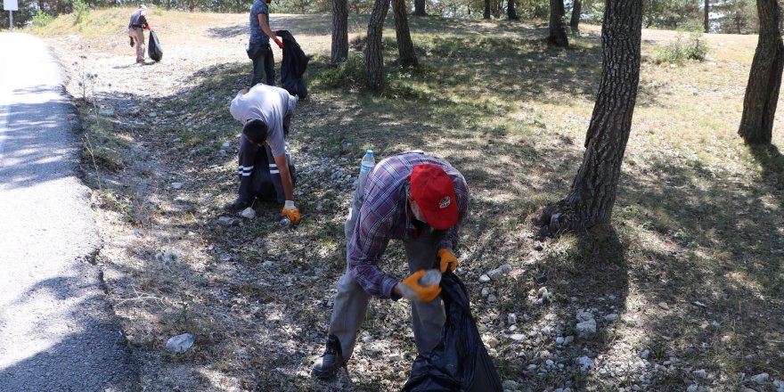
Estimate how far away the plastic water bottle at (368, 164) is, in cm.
396.5
